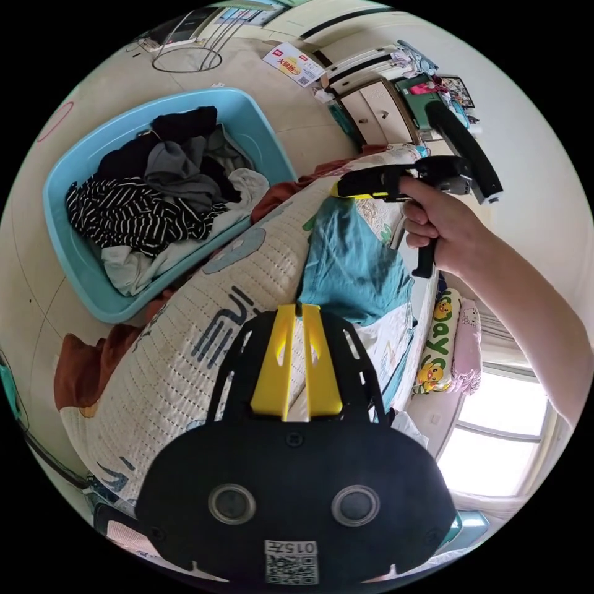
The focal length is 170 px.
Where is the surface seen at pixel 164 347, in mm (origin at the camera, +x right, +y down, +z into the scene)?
(-120, 39, 123)

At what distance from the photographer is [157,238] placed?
0.262 m

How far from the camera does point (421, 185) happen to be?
12.4cm

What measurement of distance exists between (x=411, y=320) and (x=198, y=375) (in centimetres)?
58.8

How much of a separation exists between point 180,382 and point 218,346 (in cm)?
4.7

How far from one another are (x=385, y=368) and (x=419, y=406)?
1.710m

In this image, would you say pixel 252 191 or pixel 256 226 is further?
pixel 252 191

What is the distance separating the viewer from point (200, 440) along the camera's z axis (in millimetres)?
41

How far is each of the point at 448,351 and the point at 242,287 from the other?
163.1 centimetres

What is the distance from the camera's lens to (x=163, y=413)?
102 millimetres

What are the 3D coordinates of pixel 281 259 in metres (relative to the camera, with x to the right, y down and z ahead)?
(-0.020, -0.046, 0.180)

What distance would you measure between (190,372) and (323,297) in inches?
6.31

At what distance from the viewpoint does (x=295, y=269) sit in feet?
0.608

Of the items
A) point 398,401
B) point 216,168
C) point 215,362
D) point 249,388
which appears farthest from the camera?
point 398,401

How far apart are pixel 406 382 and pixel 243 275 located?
1063mm

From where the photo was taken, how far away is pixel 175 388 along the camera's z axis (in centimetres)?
11.4

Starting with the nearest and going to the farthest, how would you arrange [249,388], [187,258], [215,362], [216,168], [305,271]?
[249,388]
[215,362]
[305,271]
[187,258]
[216,168]

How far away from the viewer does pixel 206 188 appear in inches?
13.38

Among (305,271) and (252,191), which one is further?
(252,191)

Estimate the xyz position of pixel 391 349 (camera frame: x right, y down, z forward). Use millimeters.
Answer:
(237, 121, 403)

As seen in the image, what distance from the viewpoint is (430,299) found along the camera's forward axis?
3.621 ft

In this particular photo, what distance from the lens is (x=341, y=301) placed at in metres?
0.222

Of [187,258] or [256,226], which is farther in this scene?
[187,258]
